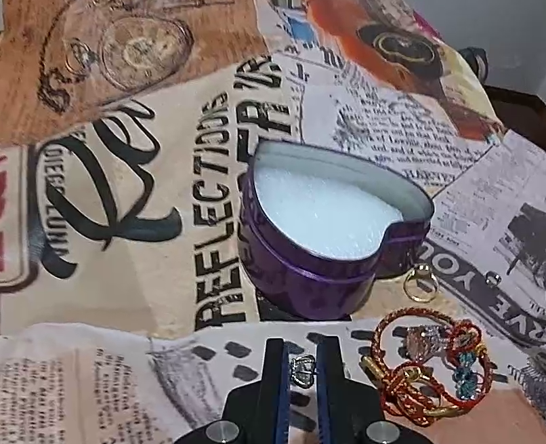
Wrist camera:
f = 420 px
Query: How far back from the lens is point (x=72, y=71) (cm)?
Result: 45.3 cm
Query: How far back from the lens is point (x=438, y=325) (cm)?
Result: 18.3 cm
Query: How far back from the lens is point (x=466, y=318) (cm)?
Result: 18.9 cm
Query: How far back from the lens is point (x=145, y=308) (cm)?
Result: 18.4 cm
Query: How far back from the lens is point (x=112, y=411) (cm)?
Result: 12.8 cm
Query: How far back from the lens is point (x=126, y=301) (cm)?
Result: 18.8 cm
